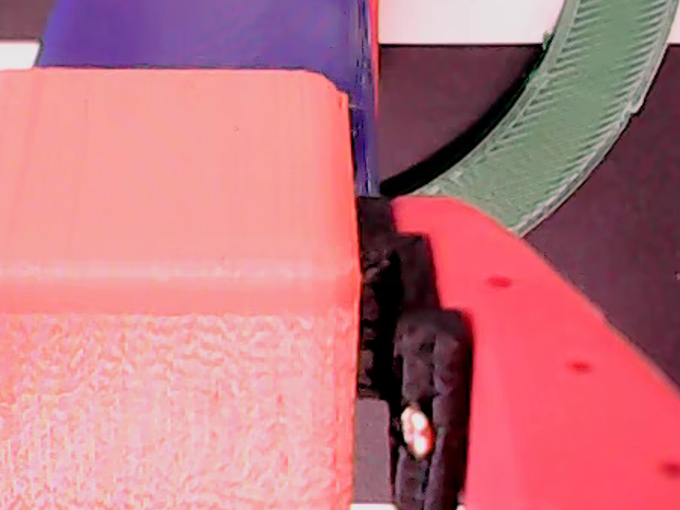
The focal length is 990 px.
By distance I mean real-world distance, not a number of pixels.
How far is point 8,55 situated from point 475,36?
0.058 metres

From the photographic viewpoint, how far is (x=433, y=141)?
12.5 cm

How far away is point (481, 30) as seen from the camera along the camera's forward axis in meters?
0.119

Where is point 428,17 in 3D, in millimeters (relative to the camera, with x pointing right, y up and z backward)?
(11, 29, -118)

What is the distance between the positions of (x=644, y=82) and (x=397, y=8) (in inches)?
1.25

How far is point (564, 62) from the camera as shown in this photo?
0.390 ft

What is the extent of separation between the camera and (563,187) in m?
0.125

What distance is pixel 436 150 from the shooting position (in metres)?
0.125

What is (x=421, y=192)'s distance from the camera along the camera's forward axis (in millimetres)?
126

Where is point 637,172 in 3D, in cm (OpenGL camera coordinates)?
(3.8, 1.0, -12.5)

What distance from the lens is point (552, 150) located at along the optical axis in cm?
12.3

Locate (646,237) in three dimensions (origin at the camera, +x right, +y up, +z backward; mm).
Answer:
(40, 2, -129)

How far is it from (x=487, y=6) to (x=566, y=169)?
2.3 centimetres

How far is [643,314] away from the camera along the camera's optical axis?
133mm

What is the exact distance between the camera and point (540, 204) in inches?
4.95

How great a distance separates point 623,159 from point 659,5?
0.020m
